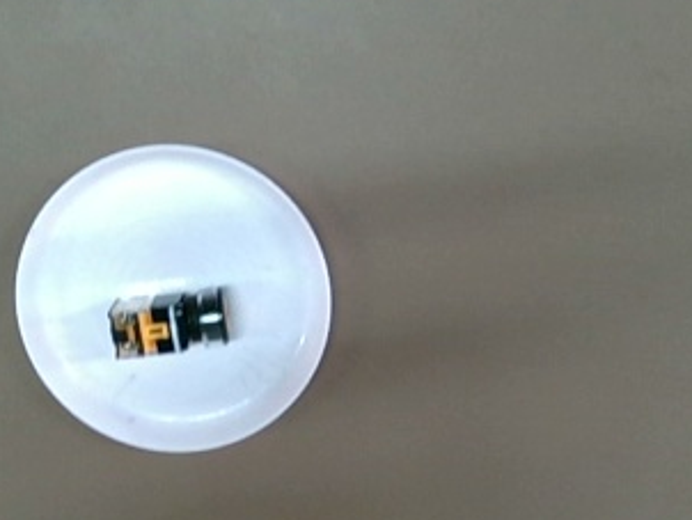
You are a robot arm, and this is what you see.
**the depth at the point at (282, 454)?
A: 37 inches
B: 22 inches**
B: 22 inches

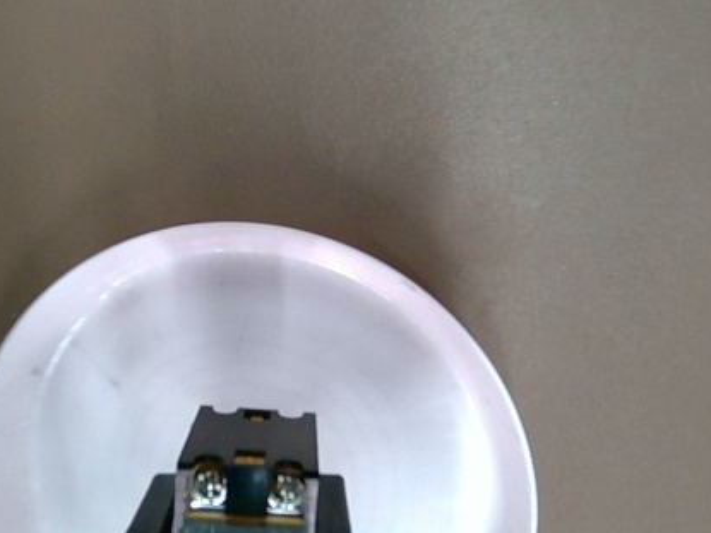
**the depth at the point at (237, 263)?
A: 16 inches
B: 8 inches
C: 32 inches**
B: 8 inches

